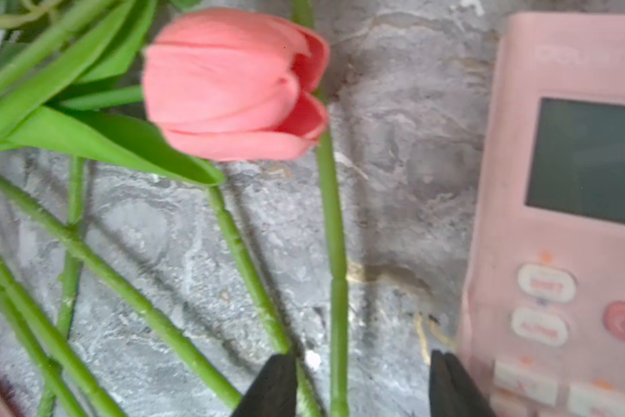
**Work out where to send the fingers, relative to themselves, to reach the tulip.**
Left 3.1 cm / up 6.1 cm / forward 2.5 cm.

